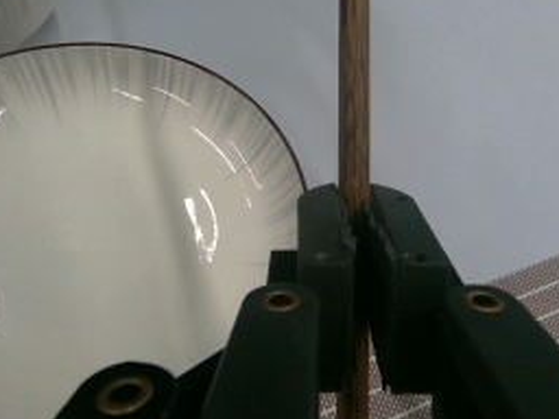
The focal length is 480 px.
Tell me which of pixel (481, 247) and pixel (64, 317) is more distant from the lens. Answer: Pixel (481, 247).
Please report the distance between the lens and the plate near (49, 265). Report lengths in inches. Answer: 8.1 inches.
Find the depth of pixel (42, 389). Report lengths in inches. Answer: 7.1 inches.
